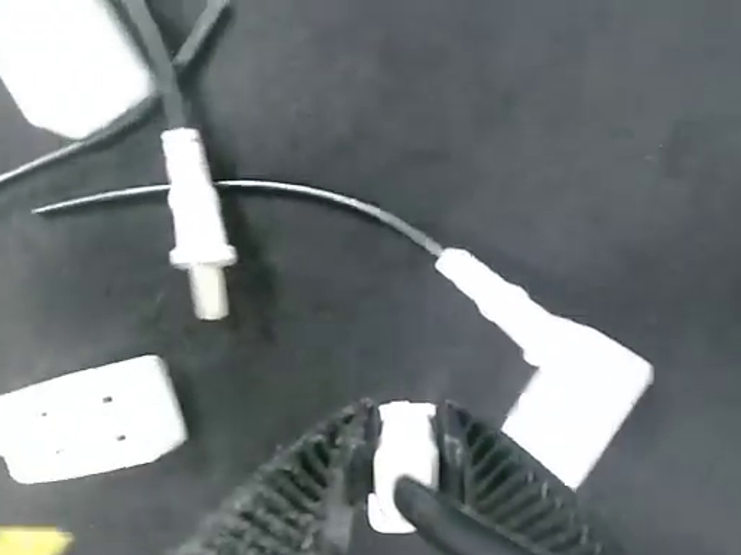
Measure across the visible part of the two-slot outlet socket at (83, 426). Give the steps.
Physical span: about 3.1 cm
Opposite edges: (71, 373), (95, 472)
Span in pixels = sqrt((95 - 71)^2 + (472 - 373)^2) = 102 px
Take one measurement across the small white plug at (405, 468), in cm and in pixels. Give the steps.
Physical span: about 1.2 cm
Opposite edges: (373, 464), (437, 472)
Span in pixels = sqrt((437 - 373)^2 + (472 - 464)^2) = 64 px
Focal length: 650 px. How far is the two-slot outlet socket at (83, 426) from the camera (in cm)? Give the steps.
Depth = focal length * physical span / span in pixels = 650 * 3.1 / 102 = 19.8 cm
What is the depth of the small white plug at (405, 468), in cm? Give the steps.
Depth = focal length * physical span / span in pixels = 650 * 1.2 / 64 = 12.2 cm
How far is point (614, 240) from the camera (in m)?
0.19
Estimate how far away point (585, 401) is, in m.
0.17
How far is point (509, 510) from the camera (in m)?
0.10
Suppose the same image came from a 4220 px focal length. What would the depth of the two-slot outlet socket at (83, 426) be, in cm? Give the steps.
Depth = focal length * physical span / span in pixels = 4220 * 3.1 / 102 = 128.3 cm
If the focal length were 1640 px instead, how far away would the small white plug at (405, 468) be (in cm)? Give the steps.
Depth = focal length * physical span / span in pixels = 1640 * 1.2 / 64 = 30.8 cm
